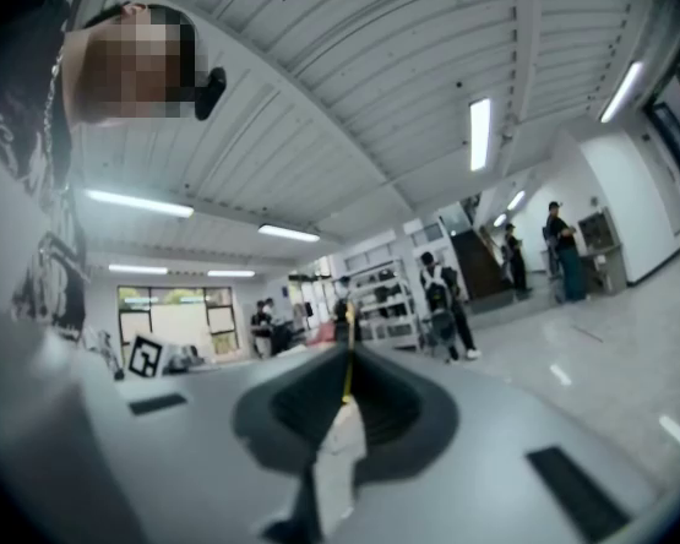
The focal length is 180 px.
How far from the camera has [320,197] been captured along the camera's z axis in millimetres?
2841

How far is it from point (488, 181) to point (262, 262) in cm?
579.7

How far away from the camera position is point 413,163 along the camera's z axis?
2334 millimetres

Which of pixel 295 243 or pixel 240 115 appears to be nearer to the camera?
pixel 240 115

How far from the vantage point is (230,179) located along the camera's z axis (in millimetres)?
1936

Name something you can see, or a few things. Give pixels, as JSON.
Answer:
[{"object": "spoon handle", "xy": [347, 375]}]

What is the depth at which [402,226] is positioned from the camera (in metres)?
4.009

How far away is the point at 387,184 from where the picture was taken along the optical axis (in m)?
2.386

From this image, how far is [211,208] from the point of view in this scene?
222.9cm

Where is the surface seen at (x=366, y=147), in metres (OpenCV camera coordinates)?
(0.316, -1.513, 1.927)

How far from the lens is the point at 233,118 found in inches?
47.15

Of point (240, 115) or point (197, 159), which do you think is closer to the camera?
point (240, 115)

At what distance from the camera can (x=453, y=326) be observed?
2098 millimetres

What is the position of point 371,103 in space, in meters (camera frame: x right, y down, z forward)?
(0.286, -1.608, 1.327)

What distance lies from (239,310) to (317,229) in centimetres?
422.3

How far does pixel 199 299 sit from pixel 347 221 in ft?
17.388

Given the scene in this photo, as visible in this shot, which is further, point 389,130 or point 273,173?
point 273,173

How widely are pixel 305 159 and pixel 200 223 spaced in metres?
2.125
